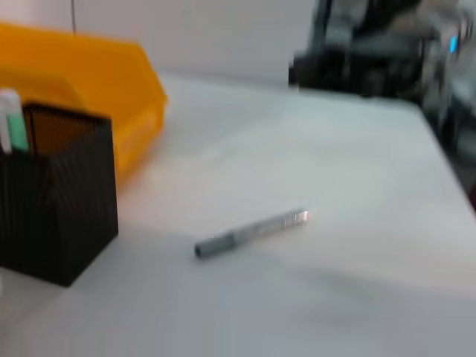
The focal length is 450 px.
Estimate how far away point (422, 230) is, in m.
0.448
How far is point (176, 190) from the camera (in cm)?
47.3
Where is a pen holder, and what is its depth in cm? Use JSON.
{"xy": [56, 193], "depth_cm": 28.5}
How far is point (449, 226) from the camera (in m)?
0.459
